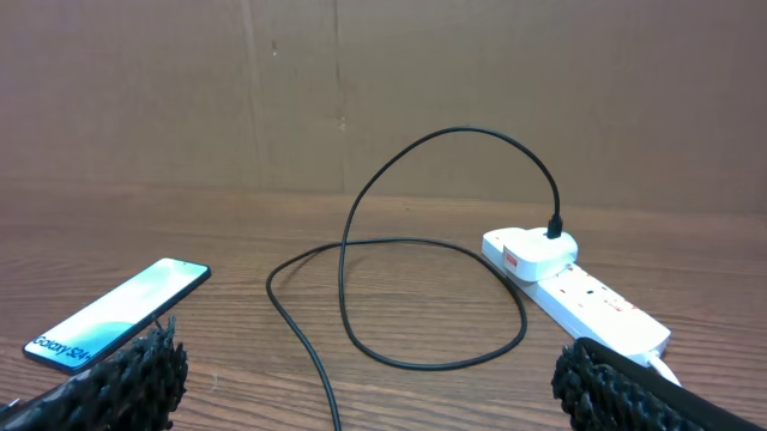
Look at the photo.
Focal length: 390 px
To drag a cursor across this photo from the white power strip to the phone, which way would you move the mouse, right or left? left
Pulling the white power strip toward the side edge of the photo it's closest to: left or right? right
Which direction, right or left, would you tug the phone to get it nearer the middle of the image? right
